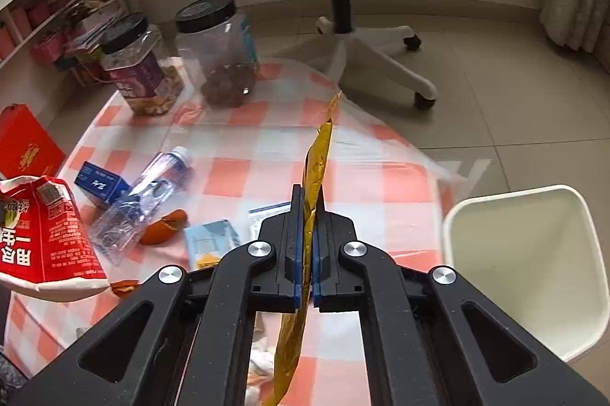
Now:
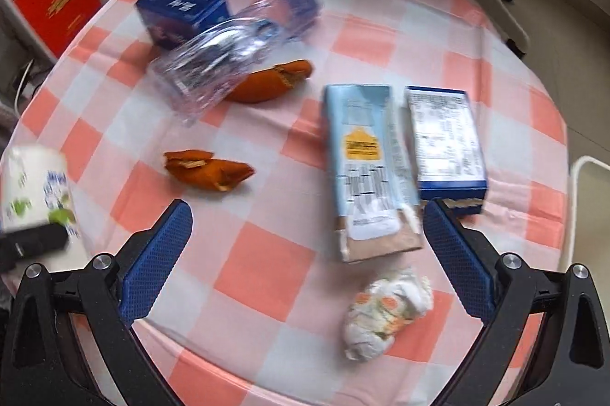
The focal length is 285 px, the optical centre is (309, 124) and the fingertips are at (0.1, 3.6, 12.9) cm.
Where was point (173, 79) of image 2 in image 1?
[96, 243]
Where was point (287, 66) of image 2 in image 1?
[168, 216]
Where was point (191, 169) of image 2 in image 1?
[126, 292]
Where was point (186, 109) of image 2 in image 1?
[114, 256]
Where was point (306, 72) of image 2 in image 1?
[183, 218]
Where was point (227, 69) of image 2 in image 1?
[131, 228]
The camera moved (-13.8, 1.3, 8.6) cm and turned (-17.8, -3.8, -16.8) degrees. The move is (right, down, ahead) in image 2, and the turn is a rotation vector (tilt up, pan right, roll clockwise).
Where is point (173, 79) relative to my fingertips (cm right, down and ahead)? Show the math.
Same point in image 1: (96, 243)
Lens distortion: too large to triangulate
Estimated depth ~ 15.8 cm
Right of the camera ~ -8.3 cm
Down from the camera ~ -2.7 cm
Offset = (right, down, depth) - fingertips = (-8.3, -2.7, 15.8) - (0.1, 3.6, 12.9) = (-8.4, -6.3, 2.9) cm
Is that point where the fingertips would close? no
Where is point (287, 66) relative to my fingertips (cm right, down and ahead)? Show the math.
Same point in image 1: (168, 216)
Lens distortion: too large to triangulate
Estimated depth ~ 22.9 cm
Right of the camera = (x - centre x) * depth / focal length = (287 - 309) * 22.9 / 285 = -1.8 cm
Down from the camera = (y - centre y) * depth / focal length = (66 - 124) * 22.9 / 285 = -4.7 cm
Offset = (right, down, depth) - fingertips = (-1.8, -4.7, 22.9) - (0.1, 3.6, 12.9) = (-1.9, -8.3, 10.0) cm
Is that point where the fingertips would close? no
